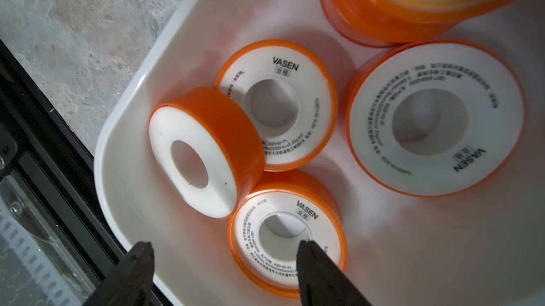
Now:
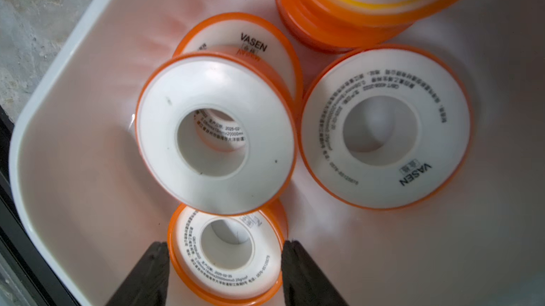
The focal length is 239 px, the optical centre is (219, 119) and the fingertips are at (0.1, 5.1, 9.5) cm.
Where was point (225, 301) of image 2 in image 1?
[285, 291]
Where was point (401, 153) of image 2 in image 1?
[453, 141]
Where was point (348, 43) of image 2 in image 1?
[399, 39]
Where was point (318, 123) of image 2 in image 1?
[366, 121]
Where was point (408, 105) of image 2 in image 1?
[457, 95]
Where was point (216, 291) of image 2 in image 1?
[276, 282]
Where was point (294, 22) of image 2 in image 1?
[344, 19]
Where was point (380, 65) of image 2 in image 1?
[426, 60]
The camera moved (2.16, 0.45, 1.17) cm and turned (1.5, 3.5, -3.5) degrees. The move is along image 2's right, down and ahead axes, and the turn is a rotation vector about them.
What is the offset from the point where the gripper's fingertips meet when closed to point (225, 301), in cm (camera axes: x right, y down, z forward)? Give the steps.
Same point in image 1: (285, 291)
Lens distortion: small
Without the rotation = (285, 291) rotated by (-1.5, -3.5, 3.5) degrees = (260, 302)
Parallax in x = 260 - 225 = 35 px
Pixels from centre = 260 - 219 = 41 px
Depth = (focal length * move right - pixels from centre * move ahead) / parallax = (239 * 2.16 - 41 * 1.17) / 35 = (516.24 - 47.97) / 35 = 468.27 / 35 = 13.4 cm
Right of the camera ≈ 0.3 cm
Down from the camera ≈ 9.6 cm
From the fingertips = (right, down, depth) - fingertips = (0.3, 9.6, 13.4) - (0.1, 5.1, 9.5) = (0.2, 4.5, 3.9) cm
If I closed now, would that point be between the fingertips? no
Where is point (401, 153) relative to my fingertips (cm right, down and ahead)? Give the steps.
Same point in image 1: (453, 141)
Lens distortion: small
Without the rotation = (453, 141) rotated by (-1.5, -3.5, 3.5) degrees = (425, 159)
Parallax in x = 425 - 401 = 24 px
Pixels from centre = 425 - 219 = 206 px
Depth = (focal length * move right - pixels from centre * move ahead) / parallax = (239 * 2.16 - 206 * 1.17) / 24 = (516.24 - 241.02) / 24 = 275.22 / 24 = 11.5 cm
Right of the camera = (x - centre x) * depth / focal length = (401 - 219) * 11.5 / 239 = 8.8 cm
Down from the camera = (y - centre y) * depth / focal length = (153 - 119) * 11.5 / 239 = 1.6 cm
From the fingertips = (right, down, depth) - fingertips = (8.8, 1.6, 11.5) - (0.1, 5.1, 9.5) = (8.7, -3.5, 2.0) cm
If I closed now, would that point be between the fingertips? no
